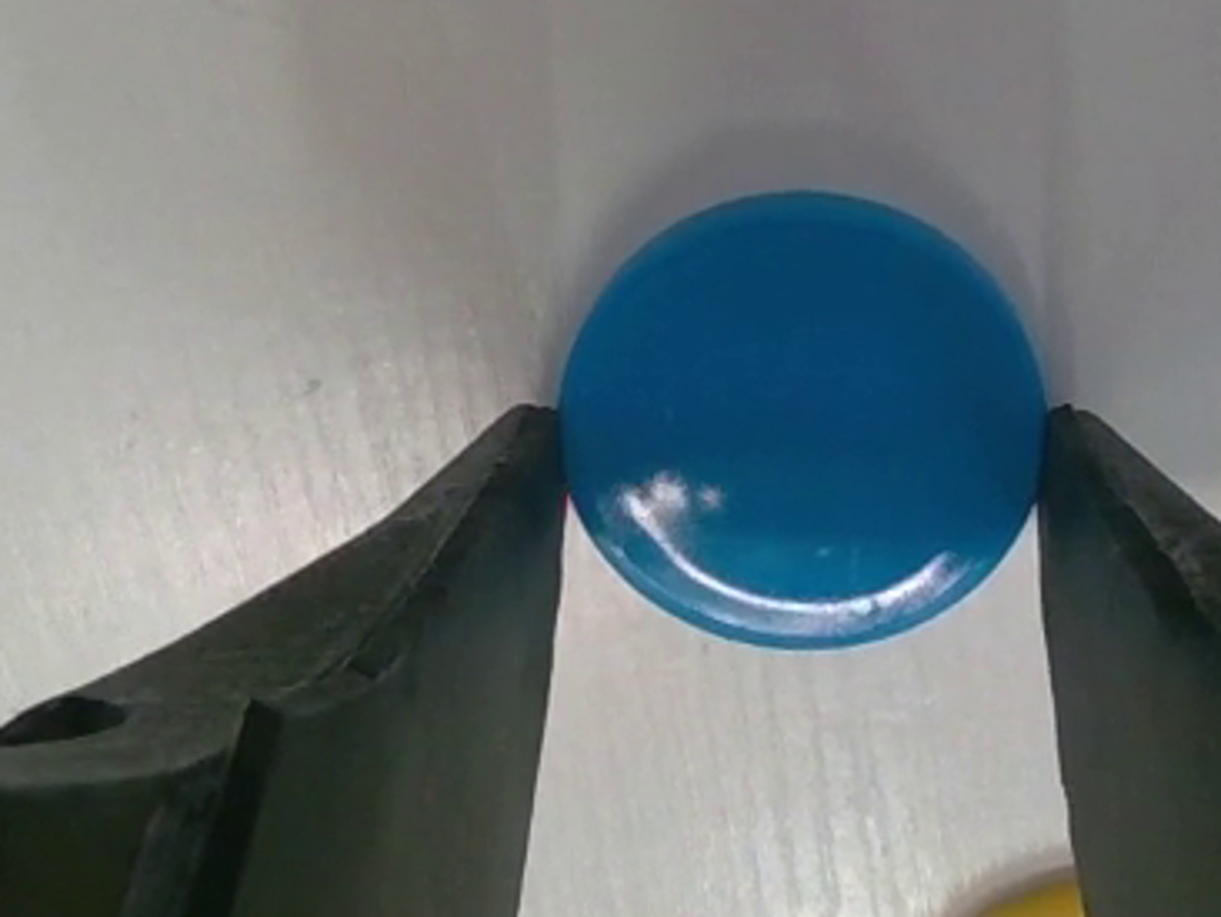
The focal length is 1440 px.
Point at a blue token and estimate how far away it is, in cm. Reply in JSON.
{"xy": [805, 395], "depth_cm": 14.1}
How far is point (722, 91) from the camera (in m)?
0.140
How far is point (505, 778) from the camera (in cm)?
11.3
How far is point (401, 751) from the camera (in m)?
0.083
